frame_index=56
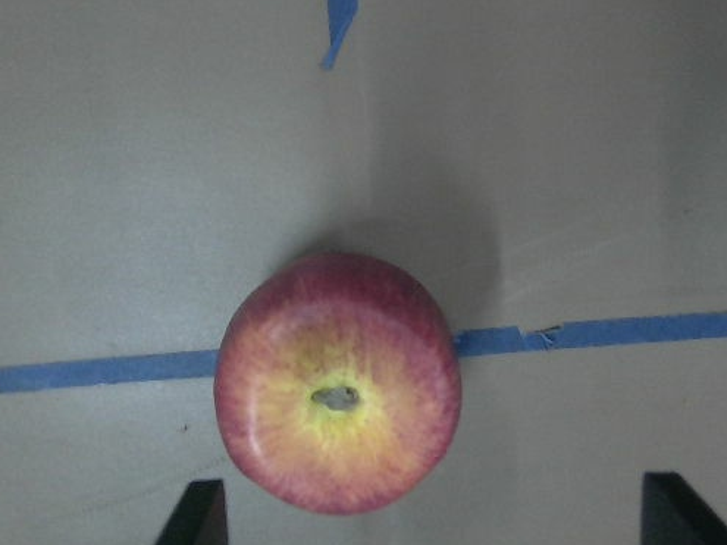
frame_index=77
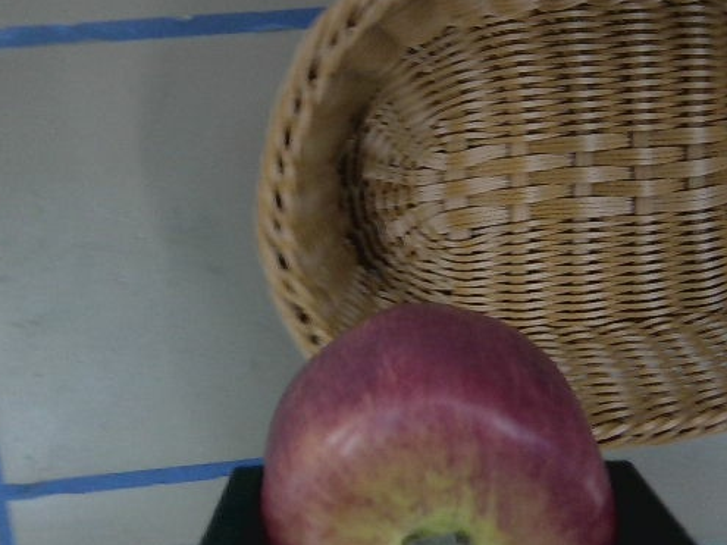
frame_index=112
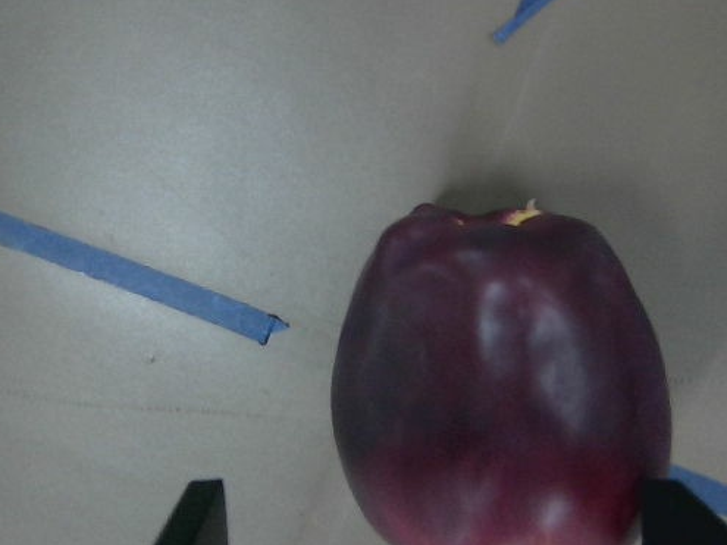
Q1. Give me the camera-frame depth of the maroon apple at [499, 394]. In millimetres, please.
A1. roughly 136 mm

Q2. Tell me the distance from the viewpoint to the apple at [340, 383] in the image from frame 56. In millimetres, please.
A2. roughly 184 mm

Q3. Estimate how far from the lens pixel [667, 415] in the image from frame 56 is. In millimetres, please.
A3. roughly 251 mm

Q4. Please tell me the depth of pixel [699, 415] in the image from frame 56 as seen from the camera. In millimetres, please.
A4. roughly 251 mm

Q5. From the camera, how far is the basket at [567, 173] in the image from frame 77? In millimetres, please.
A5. roughly 346 mm

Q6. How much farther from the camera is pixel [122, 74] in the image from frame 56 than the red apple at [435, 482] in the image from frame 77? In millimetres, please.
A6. 105 mm

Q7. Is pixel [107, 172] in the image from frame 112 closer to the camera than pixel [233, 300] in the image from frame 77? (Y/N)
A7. Y

